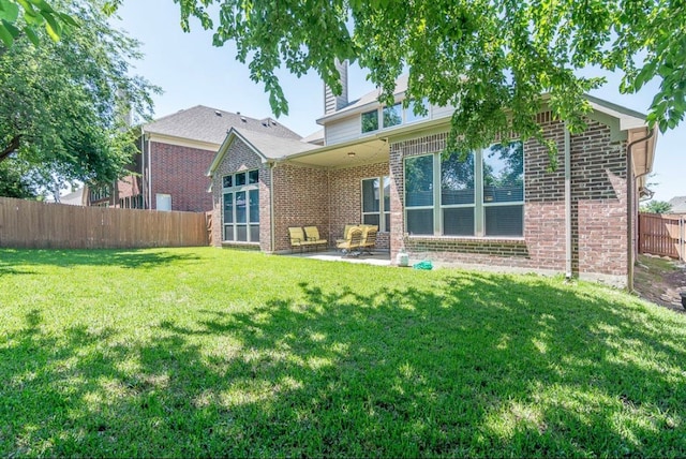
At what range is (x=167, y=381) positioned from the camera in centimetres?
270

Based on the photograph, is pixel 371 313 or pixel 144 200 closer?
pixel 371 313

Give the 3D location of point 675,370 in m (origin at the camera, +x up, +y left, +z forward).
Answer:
(-1.28, -3.01, 2.98)

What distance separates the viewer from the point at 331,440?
202 centimetres

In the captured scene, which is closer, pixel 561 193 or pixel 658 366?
pixel 658 366

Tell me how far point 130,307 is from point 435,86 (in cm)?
598

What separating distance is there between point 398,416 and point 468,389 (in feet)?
2.31

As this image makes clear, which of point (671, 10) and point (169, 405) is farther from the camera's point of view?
point (671, 10)

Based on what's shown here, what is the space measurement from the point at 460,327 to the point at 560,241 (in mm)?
4056

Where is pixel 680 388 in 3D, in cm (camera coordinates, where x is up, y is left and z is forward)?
(-129, -272, 266)

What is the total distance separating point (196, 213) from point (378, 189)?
9606 millimetres

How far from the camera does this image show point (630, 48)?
5234 millimetres

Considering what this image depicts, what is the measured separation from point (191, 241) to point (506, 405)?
1644 centimetres

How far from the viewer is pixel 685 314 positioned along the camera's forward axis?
16.9 feet

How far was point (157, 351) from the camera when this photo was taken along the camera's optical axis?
10.7 ft

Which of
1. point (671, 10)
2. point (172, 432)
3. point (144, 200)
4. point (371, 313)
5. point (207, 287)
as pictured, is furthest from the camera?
point (144, 200)

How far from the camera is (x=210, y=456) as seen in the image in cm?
189

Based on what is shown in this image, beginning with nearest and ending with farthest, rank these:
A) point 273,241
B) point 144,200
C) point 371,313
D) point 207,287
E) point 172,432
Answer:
point 172,432 → point 371,313 → point 207,287 → point 273,241 → point 144,200

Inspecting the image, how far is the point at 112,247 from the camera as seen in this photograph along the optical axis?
575 inches

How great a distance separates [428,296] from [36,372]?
15.7ft

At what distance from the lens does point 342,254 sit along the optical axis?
11773mm

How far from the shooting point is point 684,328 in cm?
416

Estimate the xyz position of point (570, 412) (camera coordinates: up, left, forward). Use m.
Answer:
(-1.29, -1.61, 2.32)
